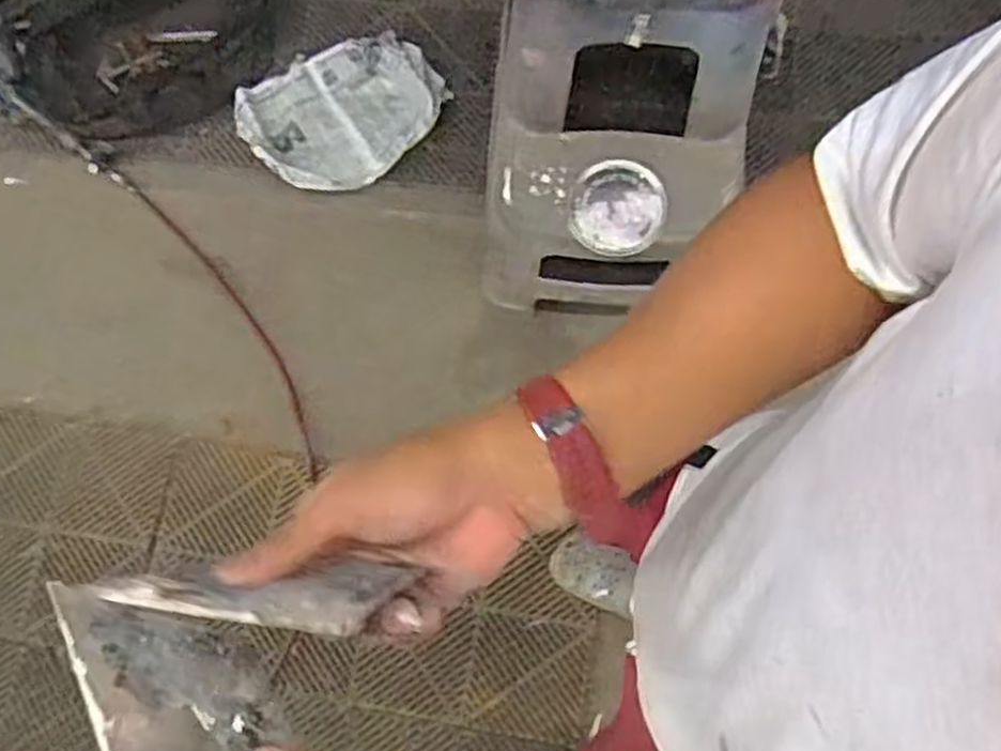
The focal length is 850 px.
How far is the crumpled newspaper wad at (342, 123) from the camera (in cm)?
169.4
